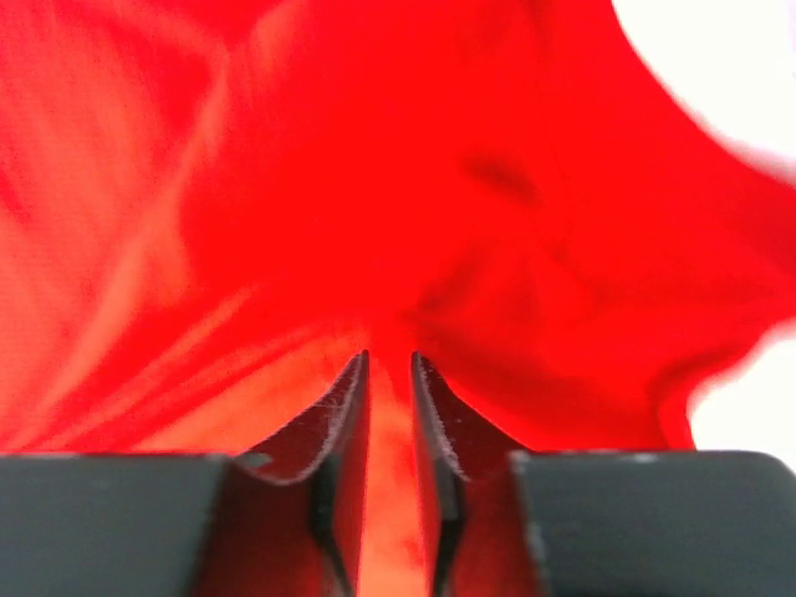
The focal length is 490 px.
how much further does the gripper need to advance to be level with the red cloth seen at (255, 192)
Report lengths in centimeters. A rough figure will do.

About 4 centimeters, forward only.

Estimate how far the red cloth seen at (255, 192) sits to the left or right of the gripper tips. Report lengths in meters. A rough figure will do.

0.04 meters left to line up with the red cloth seen at (255, 192).

